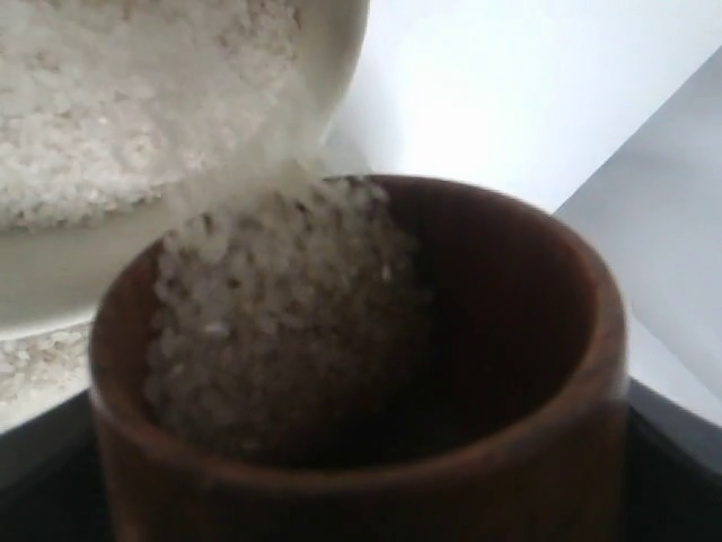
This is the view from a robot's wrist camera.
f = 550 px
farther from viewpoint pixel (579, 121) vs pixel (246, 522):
Pixel (579, 121).
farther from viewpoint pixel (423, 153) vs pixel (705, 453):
Pixel (423, 153).
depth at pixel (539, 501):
6 centimetres.
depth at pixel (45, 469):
7 centimetres.
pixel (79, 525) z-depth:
8 centimetres.
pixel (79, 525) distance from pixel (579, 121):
39 centimetres.
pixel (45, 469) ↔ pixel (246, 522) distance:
3 centimetres.
